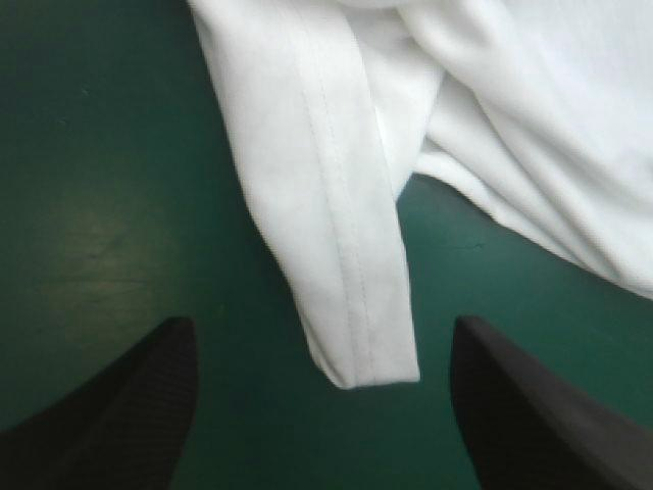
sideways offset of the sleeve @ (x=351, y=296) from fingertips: 0.9 centimetres right
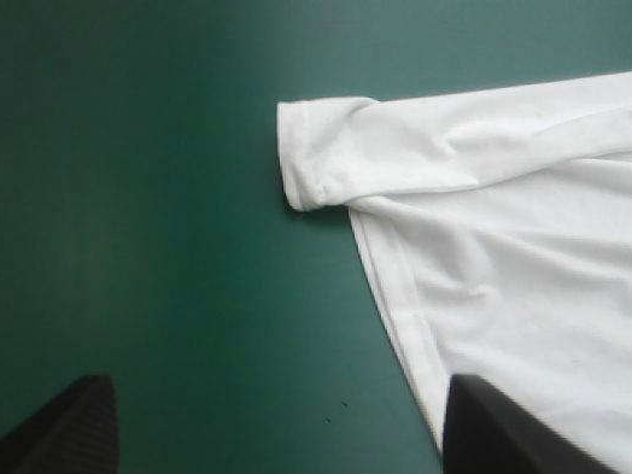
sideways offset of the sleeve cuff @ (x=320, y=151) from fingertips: 3.1 centimetres right
